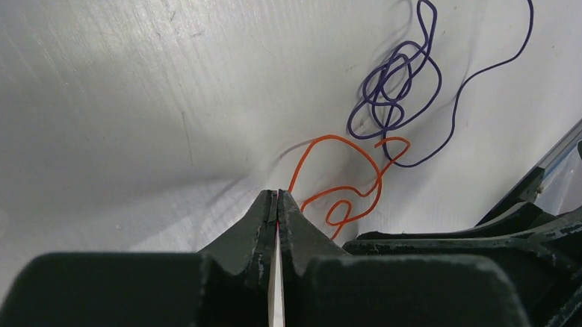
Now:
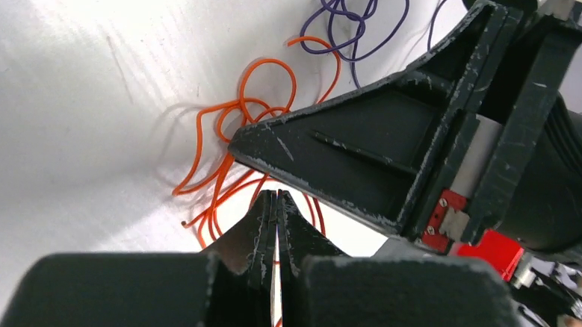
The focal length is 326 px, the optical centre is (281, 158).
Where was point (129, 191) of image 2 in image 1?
[178, 241]
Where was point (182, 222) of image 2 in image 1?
hidden
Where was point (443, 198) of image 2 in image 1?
hidden
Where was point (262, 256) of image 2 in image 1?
on the gripper
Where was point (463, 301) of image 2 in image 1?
on the gripper
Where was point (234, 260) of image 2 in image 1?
on the gripper
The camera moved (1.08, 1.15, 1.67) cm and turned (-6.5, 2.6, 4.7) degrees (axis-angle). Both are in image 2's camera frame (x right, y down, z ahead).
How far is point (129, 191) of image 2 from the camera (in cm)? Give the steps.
In image 1: (178, 241)
Lens distortion: small
Without the rotation = (178, 241) rotated by (6.5, -2.6, -4.7) degrees = (170, 212)
Disparity in x = 170 - 129 = 41 px
Pixels from centre = 170 - 281 = -111 px
Depth = (focal length * move right - pixels from centre * move ahead) / disparity = (326 * 1.08 - (-111) * 1.67) / 41 = (352.08 - (-185.37)) / 41 = 537.45 / 41 = 13.1 cm
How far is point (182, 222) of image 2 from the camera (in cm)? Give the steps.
In image 1: hidden, so can't triangulate
Estimated depth: about 15.5 cm
